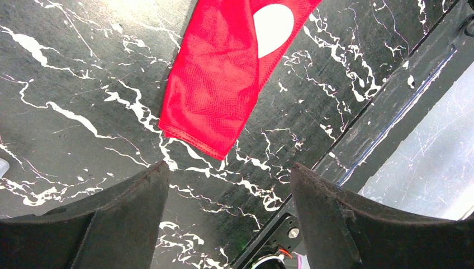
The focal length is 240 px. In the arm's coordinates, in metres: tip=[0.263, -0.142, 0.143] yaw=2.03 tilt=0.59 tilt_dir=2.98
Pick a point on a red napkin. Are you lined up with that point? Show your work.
Red napkin: at (219, 75)
Spot straight below the gripper: (190, 115)
Error right in the picture ≈ 0.030 m
Error up in the picture ≈ 0.038 m
Picture right, in the arm's axes = (cos(yaw), sin(yaw)) = (cos(2.03), sin(2.03)) = (-0.443, 0.896)
Picture up, in the arm's axes = (-sin(yaw), cos(yaw)) = (-0.896, -0.443)
Move = error right × picture right + error up × picture up = 0.030 × (-0.443, 0.896) + 0.038 × (-0.896, -0.443) = (-0.047, 0.010) m
Goal = tip + move = (0.263, -0.142) + (-0.047, 0.010) = (0.216, -0.132) m
Length of the move = √((-0.047)² + 0.010²) = 0.048 m
Lined up (within 0.02 m)? 0.048 ≥ 0.02, so no
